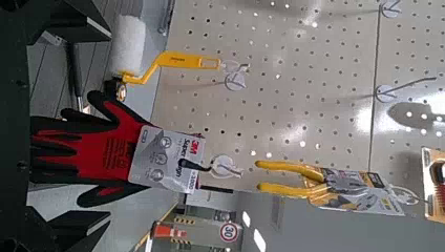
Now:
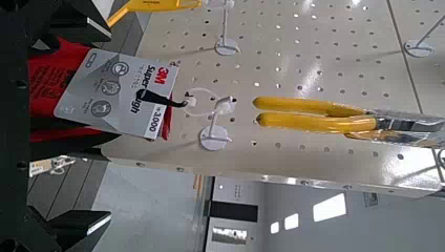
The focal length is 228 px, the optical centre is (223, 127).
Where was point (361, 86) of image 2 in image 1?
[334, 126]
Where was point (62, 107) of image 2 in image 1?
[132, 175]
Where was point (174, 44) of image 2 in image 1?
[191, 75]
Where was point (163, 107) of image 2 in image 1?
[196, 172]
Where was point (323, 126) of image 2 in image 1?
[296, 194]
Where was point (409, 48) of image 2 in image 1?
[379, 93]
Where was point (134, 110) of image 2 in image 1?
[178, 175]
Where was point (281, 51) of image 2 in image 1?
[279, 89]
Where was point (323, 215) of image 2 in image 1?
hidden
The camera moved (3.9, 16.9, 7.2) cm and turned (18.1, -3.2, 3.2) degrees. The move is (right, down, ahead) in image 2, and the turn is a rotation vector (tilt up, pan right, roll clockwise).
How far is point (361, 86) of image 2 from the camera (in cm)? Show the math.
In image 1: (334, 126)
Lens distortion: small
With the camera's turn undone = (334, 126) rotated by (-18.1, 3.2, -3.2) degrees = (358, 194)
Shift in y = 194 - 86 = 108 px
Pixels from centre = 194 - 127 = 67 px
Depth = (focal length · move down - pixels from centre · move ahead) / shift = (228 · 16.9 - 67 · 7.2) / 108 = (3853.2 - 482.4) / 108 = 3370.8 / 108 = 31.2 cm
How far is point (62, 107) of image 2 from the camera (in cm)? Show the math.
In image 1: (132, 175)
Lens distortion: small
With the camera's turn undone = (132, 175) rotated by (-18.1, 3.2, -3.2) degrees = (141, 262)
Shift in y = 262 - 107 = 155 px
Pixels from centre = 262 - 127 = 135 px
Depth = (focal length · move down - pixels from centre · move ahead) / shift = (228 · 16.9 - 135 · 7.2) / 155 = (3853.2 - 972) / 155 = 2881.2 / 155 = 18.6 cm
